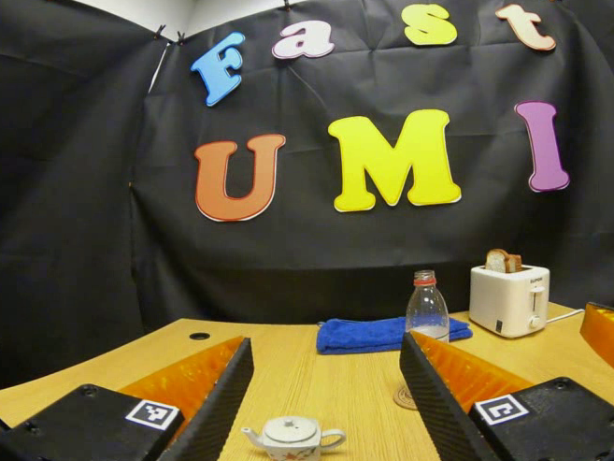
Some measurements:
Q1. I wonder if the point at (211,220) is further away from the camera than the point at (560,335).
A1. Yes

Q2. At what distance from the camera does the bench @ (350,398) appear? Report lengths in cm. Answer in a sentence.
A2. Measured from the camera, the bench @ (350,398) is 38.6 centimeters away.

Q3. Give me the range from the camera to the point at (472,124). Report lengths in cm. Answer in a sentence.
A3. From the lens, the point at (472,124) is about 69.2 centimeters away.

